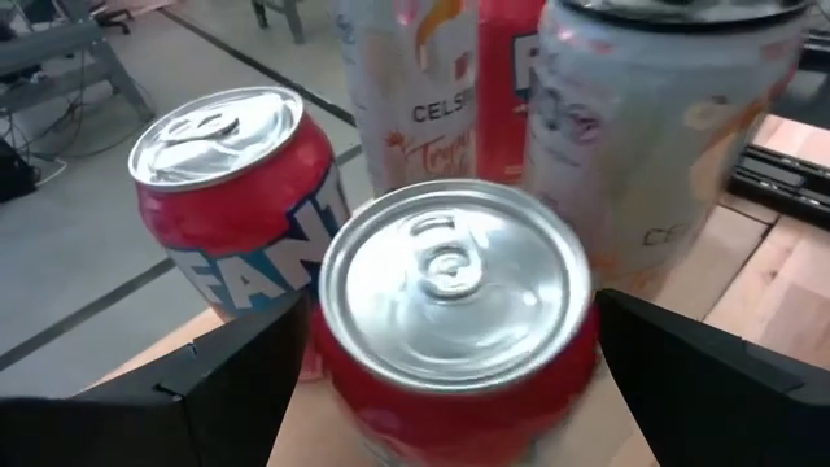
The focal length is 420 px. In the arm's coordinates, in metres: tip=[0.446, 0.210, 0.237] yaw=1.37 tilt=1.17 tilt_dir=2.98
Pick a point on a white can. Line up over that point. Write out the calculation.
White can: at (407, 38)
Where the gripper would land: (456, 310)
Error right in the image ≈ -0.011 m
Error up in the image ≈ 0.089 m
Image right, in the arm's axes = (cos(yaw), sin(yaw)) = (cos(1.37), sin(1.37)) = (0.199, 0.980)
Image up, in the arm's axes = (-sin(yaw), cos(yaw)) = (-0.980, 0.199)
Move = error right * image right + error up * image up = -0.011 * (0.199, 0.980) + 0.089 * (-0.980, 0.199) = (-0.089, 0.007) m
New position = tip + move = (0.446, 0.210) + (-0.089, 0.007) = (0.357, 0.217) m
Length of the move = sqrt((-0.089)^2 + 0.007^2) = 0.089 m
Already lined up (within 0.02 m)? 0.089 >= 0.02, so no
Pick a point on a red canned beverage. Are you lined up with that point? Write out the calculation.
Red canned beverage: at (235, 169)
Where the gripper would land: (456, 310)
Error right in the image ≈ -0.060 m
Error up in the image ≈ 0.033 m
Image right, in the arm's axes = (cos(yaw), sin(yaw)) = (cos(1.37), sin(1.37)) = (0.199, 0.980)
Image up, in the arm's axes = (-sin(yaw), cos(yaw)) = (-0.980, 0.199)
Move = error right * image right + error up * image up = -0.060 * (0.199, 0.980) + 0.033 * (-0.980, 0.199) = (-0.044, -0.052) m
New position = tip + move = (0.446, 0.210) + (-0.044, -0.052) = (0.402, 0.158) m
Length of the move = sqrt((-0.044)^2 + (-0.052)^2) = 0.068 m
Lined up (within 0.02 m)? 0.068 >= 0.02, so no
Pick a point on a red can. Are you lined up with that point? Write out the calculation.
Red can: at (509, 23)
Where the gripper would land: (456, 310)
Error right in the image ≈ 0.036 m
Error up in the image ≈ 0.155 m
Image right, in the arm's axes = (cos(yaw), sin(yaw)) = (cos(1.37), sin(1.37)) = (0.199, 0.980)
Image up, in the arm's axes = (-sin(yaw), cos(yaw)) = (-0.980, 0.199)
Move = error right * image right + error up * image up = 0.036 * (0.199, 0.980) + 0.155 * (-0.980, 0.199) = (-0.145, 0.066) m
New position = tip + move = (0.446, 0.210) + (-0.145, 0.066) = (0.301, 0.276) m
Length of the move = sqrt((-0.145)^2 + 0.066^2) = 0.159 m
Lined up (within 0.02 m)? 0.159 >= 0.02, so no
